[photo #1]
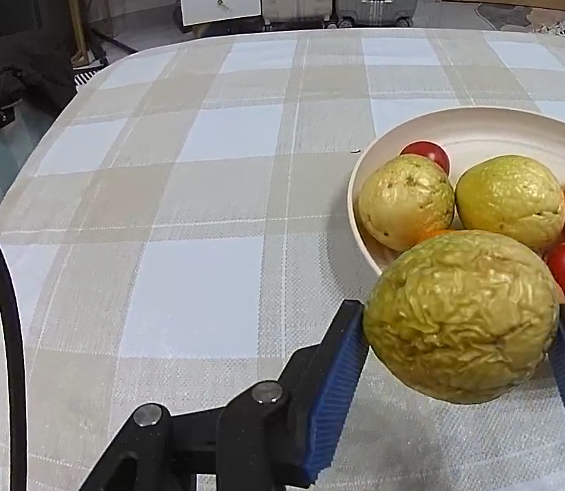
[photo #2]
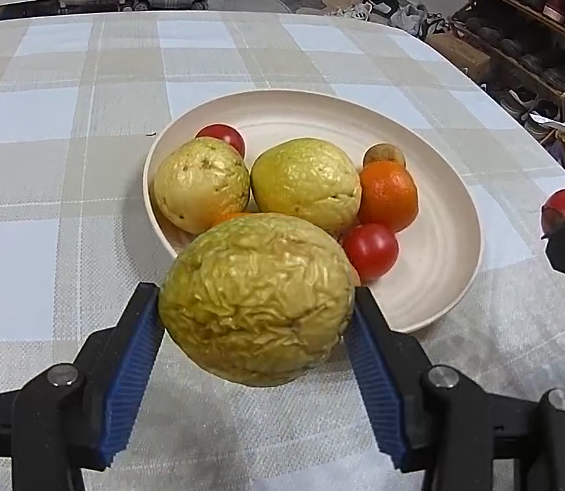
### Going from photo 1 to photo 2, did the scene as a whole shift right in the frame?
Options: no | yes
no

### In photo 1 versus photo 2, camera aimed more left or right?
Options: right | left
left

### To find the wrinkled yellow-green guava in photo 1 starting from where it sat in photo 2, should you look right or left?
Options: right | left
right

